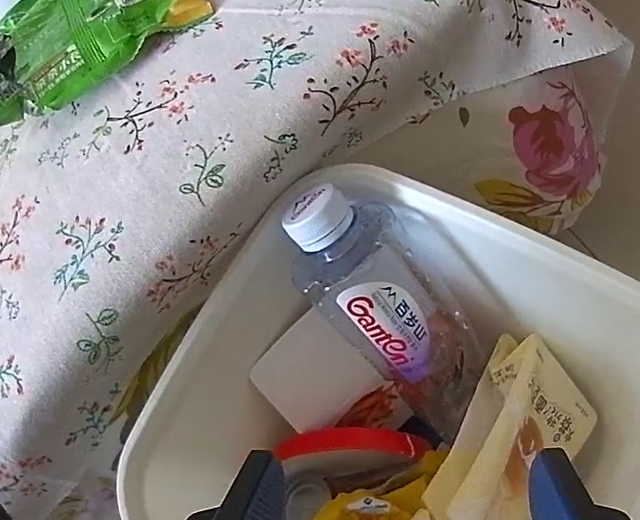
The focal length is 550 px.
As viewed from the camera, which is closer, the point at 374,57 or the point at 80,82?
the point at 374,57

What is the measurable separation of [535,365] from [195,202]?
0.20 meters

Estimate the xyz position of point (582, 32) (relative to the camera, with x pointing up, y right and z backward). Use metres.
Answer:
(0.133, 0.141, -0.263)

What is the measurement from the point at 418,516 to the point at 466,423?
59 millimetres

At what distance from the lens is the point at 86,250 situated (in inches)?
9.74

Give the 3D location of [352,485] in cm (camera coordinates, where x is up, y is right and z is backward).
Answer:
(-15.0, 1.9, -34.1)

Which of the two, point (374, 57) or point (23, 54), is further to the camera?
point (23, 54)

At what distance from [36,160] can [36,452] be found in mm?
172

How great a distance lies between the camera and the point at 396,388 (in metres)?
0.36

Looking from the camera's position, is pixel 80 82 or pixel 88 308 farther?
pixel 80 82

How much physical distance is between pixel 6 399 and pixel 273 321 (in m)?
0.15

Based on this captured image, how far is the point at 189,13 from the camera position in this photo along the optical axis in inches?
11.78

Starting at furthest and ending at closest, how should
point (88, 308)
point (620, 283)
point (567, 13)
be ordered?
point (567, 13) > point (88, 308) > point (620, 283)

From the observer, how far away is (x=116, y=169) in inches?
10.43

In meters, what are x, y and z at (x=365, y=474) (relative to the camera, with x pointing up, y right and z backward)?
(-0.140, 0.027, -0.336)

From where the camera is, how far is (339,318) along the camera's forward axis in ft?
0.87

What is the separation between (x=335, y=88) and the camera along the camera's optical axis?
23.8 cm

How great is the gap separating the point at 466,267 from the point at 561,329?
6.0 cm

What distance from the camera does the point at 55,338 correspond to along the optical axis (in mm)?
231

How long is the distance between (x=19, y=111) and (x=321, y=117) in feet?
0.64

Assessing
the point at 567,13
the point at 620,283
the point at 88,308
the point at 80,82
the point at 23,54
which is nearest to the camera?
the point at 620,283

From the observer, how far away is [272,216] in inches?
10.37

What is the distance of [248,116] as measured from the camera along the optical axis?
0.800 feet
